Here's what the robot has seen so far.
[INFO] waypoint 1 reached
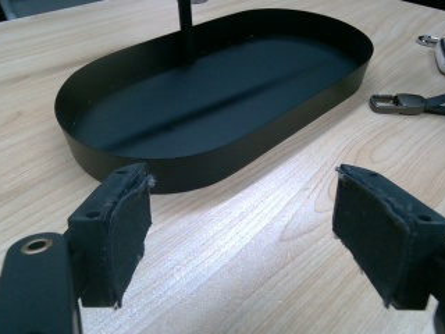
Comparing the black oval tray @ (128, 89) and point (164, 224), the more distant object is the black oval tray @ (128, 89).
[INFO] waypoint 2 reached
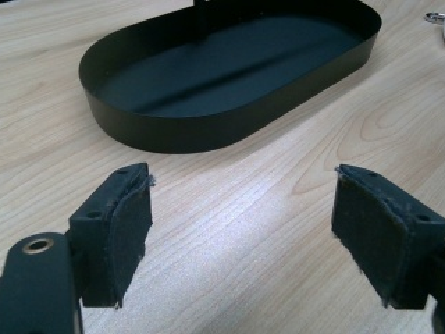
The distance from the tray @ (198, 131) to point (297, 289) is 10.6 cm.
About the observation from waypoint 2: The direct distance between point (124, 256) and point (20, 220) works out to 12.2 cm.
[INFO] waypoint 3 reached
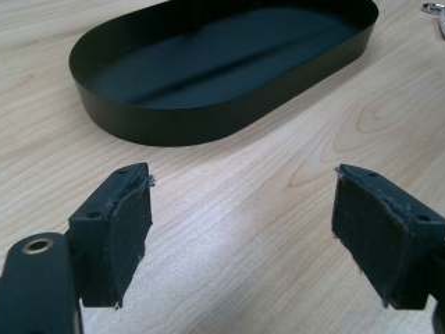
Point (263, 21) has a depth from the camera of 32.7 cm.
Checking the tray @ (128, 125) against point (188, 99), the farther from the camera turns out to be point (188, 99).
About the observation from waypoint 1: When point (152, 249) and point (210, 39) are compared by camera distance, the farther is point (210, 39).
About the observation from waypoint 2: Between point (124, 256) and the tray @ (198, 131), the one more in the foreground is point (124, 256).
